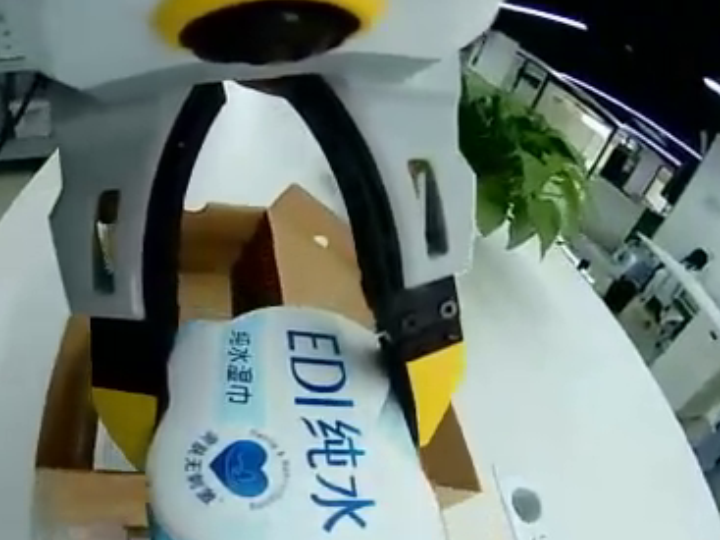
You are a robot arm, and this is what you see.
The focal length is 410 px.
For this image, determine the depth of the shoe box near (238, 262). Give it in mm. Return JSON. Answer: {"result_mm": 442}
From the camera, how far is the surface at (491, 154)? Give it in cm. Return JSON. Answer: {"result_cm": 55.4}
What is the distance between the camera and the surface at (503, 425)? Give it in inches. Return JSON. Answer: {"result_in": 16.8}
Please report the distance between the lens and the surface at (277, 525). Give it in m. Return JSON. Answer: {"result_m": 0.074}
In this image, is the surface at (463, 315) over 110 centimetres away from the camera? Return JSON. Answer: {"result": false}
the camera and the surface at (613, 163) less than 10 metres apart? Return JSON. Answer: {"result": true}
